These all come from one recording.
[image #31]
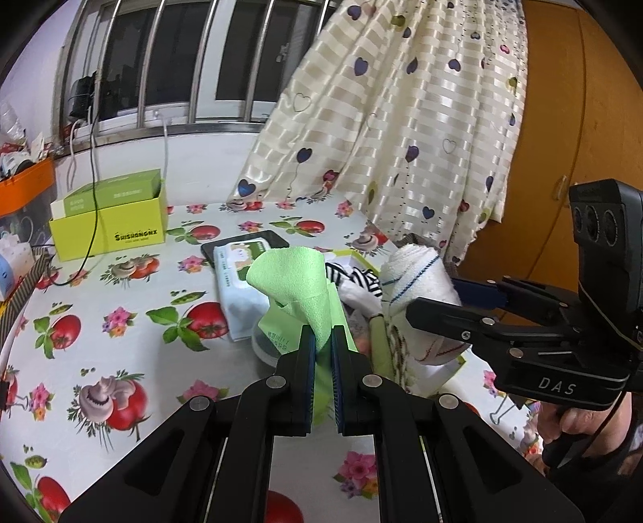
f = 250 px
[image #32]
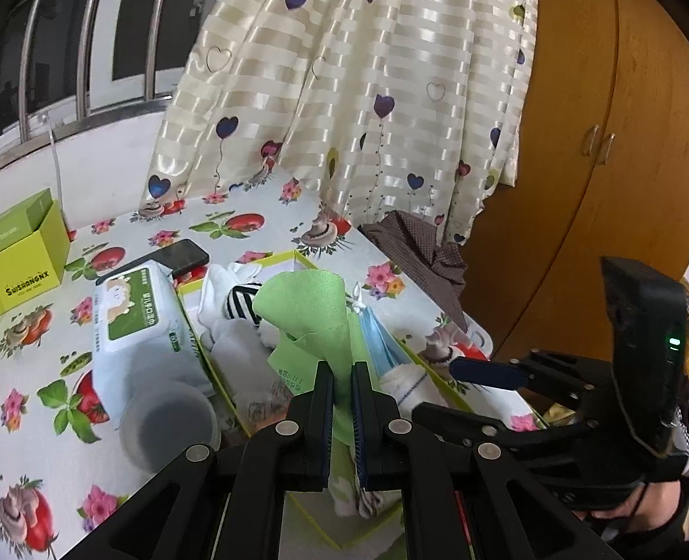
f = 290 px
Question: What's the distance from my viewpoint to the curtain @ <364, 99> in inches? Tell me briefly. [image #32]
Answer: Around 20 in.

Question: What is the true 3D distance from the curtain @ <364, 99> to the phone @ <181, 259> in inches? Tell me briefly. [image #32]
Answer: roughly 18 in

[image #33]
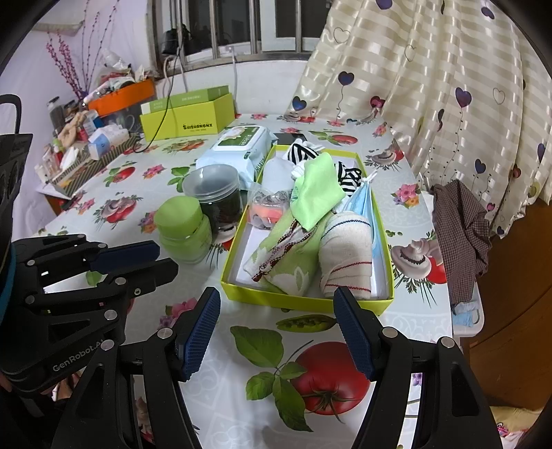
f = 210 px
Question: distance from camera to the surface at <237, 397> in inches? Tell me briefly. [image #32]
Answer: Close to 7 in.

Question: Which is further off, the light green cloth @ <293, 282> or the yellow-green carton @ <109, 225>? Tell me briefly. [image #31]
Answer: The yellow-green carton is more distant.

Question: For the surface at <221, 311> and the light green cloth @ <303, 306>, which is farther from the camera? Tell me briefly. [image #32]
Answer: The surface at <221, 311> is farther.

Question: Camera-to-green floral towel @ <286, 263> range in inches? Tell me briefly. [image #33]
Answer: Somewhere near 7 in.

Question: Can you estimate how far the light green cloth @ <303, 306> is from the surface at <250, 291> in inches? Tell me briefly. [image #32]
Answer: Best guess: 5 in.

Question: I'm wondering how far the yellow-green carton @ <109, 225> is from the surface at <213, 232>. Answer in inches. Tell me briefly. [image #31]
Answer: Roughly 9 in in a straight line.

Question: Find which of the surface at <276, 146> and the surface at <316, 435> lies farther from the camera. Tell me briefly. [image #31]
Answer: The surface at <276, 146> is more distant.

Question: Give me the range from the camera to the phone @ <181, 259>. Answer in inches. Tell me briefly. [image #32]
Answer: Roughly 14 in.

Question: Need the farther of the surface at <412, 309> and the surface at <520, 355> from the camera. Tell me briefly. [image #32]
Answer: The surface at <520, 355> sits farther back.

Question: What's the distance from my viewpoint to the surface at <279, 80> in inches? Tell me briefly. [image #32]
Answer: The depth is 17 in.

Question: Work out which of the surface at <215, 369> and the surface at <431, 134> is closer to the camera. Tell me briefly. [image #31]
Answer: The closer one is the surface at <215, 369>.

